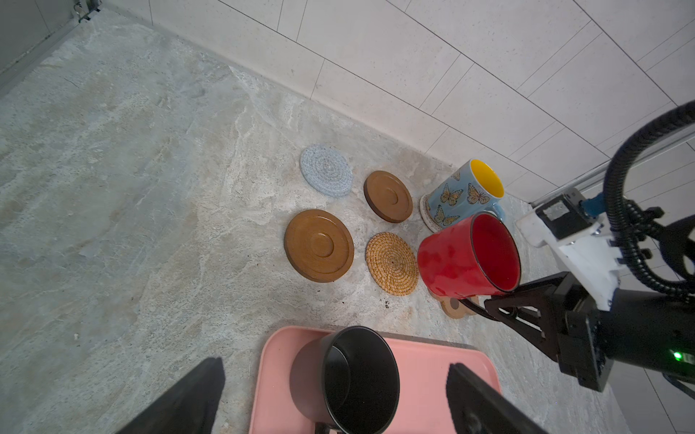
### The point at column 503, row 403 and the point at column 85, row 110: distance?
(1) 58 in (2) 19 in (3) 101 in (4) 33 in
2

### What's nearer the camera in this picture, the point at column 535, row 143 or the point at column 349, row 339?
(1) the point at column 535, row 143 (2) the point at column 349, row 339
2

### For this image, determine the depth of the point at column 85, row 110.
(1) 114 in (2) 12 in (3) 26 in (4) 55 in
2

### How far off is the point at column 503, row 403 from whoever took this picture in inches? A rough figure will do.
3 in

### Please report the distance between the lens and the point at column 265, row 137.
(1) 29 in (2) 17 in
2

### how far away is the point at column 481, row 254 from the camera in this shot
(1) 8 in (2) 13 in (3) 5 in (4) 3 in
2

